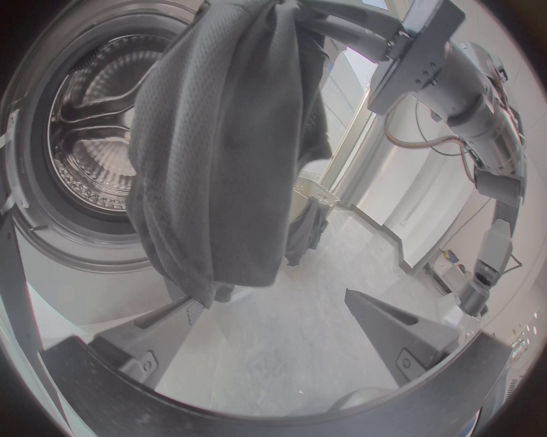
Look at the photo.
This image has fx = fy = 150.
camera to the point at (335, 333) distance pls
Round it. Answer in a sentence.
The distance from the camera to the point at (335, 333) comes out to 50 cm.
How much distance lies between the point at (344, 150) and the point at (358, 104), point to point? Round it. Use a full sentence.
In the real scene, the point at (344, 150) and the point at (358, 104) are separated by 63 cm, point to point.
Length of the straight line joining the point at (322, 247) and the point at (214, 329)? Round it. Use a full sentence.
The point at (214, 329) lies at a distance from the point at (322, 247) of about 84 cm.
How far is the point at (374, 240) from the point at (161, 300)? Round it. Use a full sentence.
The Euclidean distance from the point at (374, 240) to the point at (161, 300) measures 204 cm.
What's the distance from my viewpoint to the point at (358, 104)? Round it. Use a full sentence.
The estimated depth of the point at (358, 104) from the camera is 138 cm.
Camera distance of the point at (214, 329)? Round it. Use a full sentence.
The estimated depth of the point at (214, 329) from the camera is 38 cm.
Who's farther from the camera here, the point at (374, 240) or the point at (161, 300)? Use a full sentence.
Between the point at (161, 300) and the point at (374, 240), the one that lies farther from the camera is the point at (374, 240).
